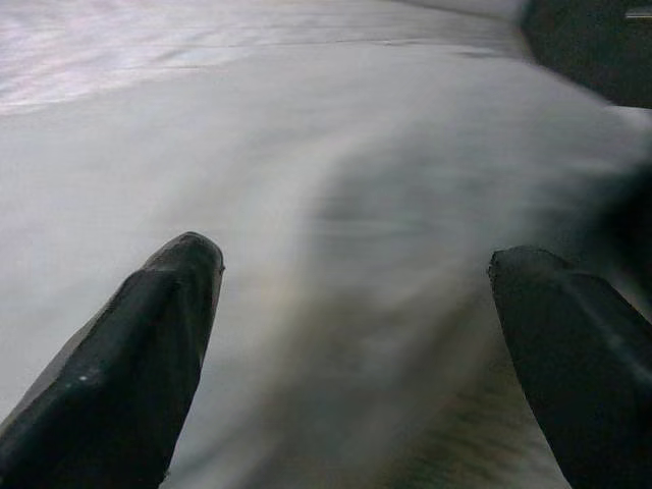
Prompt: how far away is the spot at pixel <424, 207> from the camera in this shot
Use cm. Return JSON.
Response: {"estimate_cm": 19.3}

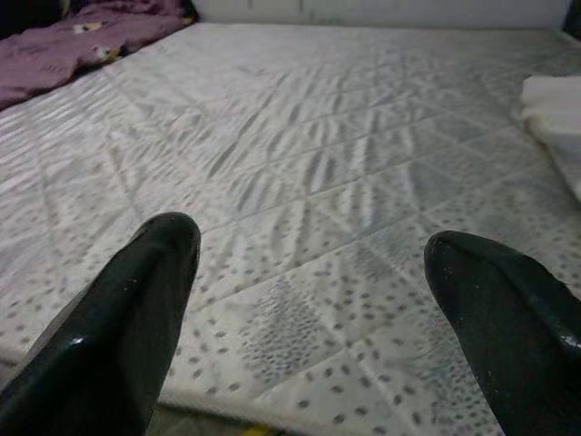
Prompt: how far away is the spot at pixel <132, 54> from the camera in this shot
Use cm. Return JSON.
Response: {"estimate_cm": 104.9}

